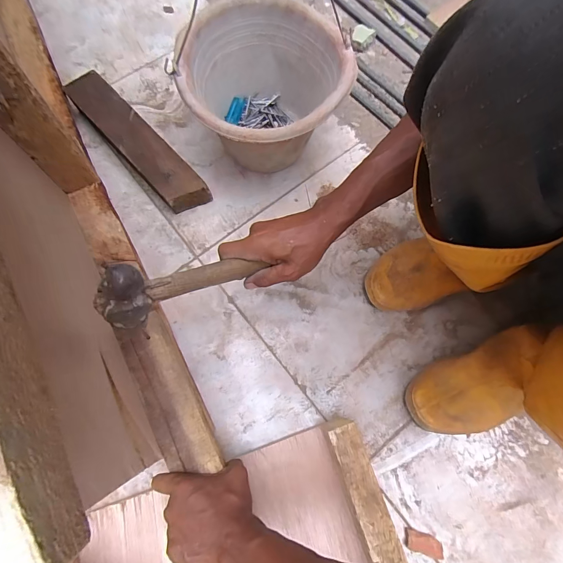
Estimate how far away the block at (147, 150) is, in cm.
57.1
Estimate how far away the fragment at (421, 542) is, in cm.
43.5
